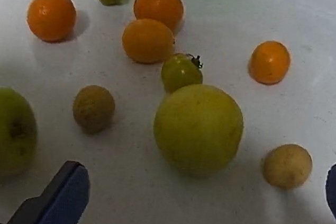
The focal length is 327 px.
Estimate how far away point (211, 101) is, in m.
0.168
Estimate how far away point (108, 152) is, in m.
0.186
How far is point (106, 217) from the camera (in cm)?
15.6
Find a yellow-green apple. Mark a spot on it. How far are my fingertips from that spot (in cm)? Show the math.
Where the fingertips would meet: at (211, 159), depth ≈ 12.9 cm
Yellow-green apple: at (198, 130), depth ≈ 16.1 cm
Ahead = object depth - fingertip depth = 16.1 - 12.9 = 3.2 cm
Right of the fingertips ≈ -0.6 cm
Down from the fingertips ≈ -0.6 cm
Distance = √(ahead² + right² + down²) = √(3.2² + (-0.6)² + (-0.6)²) = 3.3 cm
